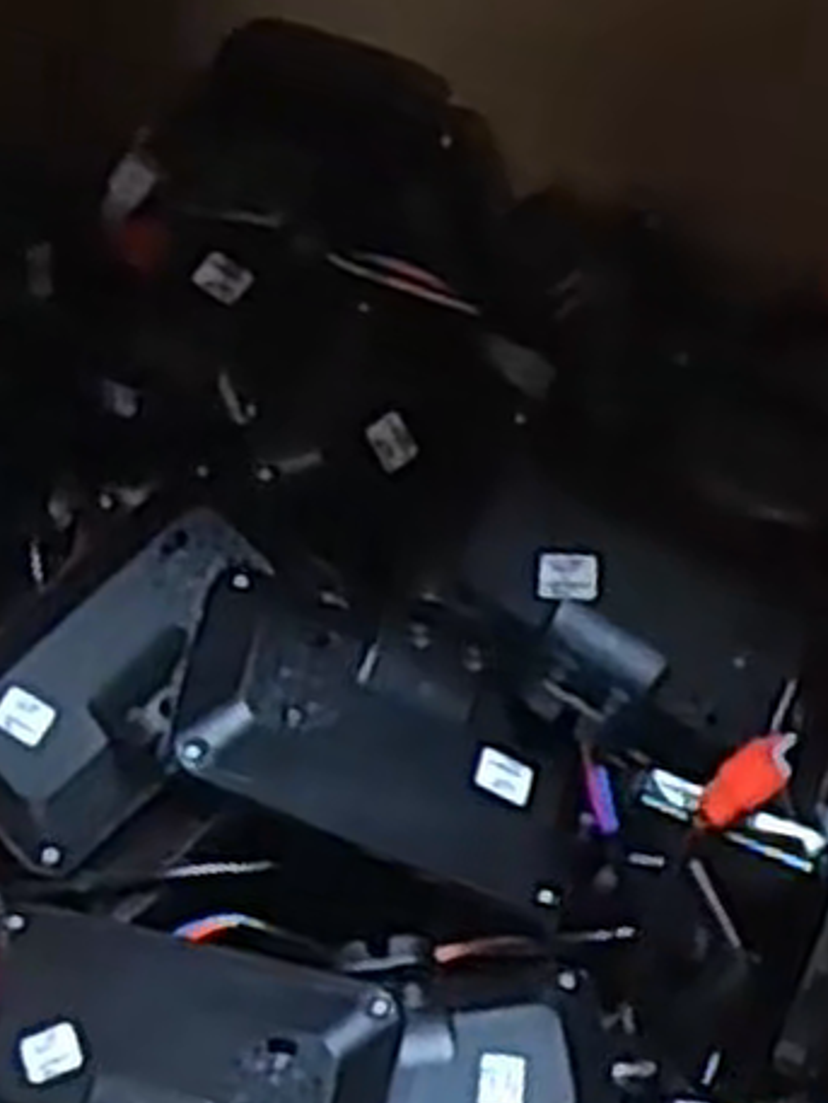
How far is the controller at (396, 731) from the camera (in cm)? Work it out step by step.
Opposite edges: (184, 656), (574, 827)
Physical size ~ 15.3 cm
Size in pixels = sqrt((574 - 184)**2 + (827 - 656)**2) = 426 px
Focal length ~ 1920 px
Depth = focal length * physical size / size in pixels = 1920 * 15.3 / 426 = 69.0 cm
